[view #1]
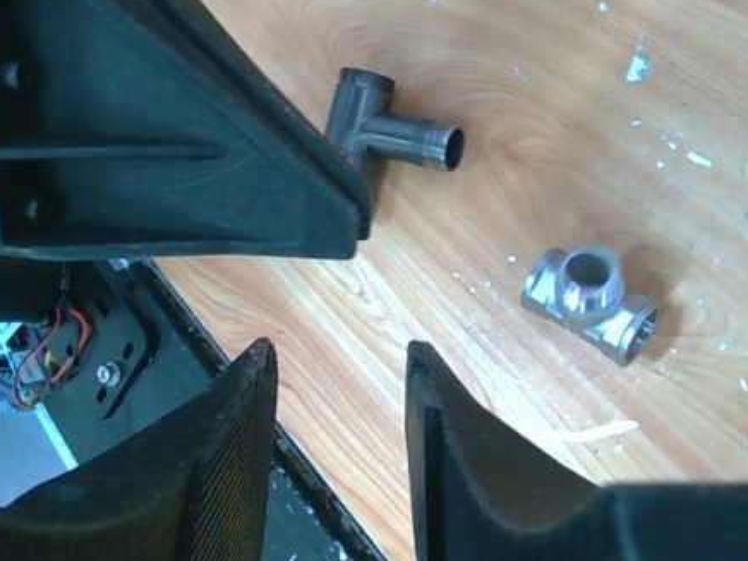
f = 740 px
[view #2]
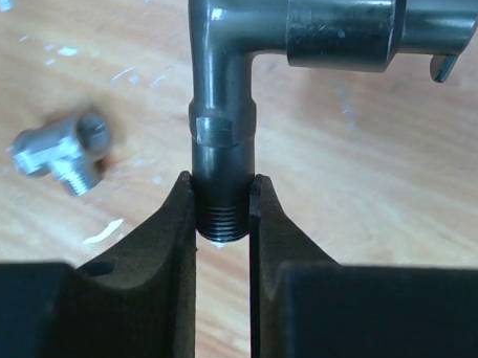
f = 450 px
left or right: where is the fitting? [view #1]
right
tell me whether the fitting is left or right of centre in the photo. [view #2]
left
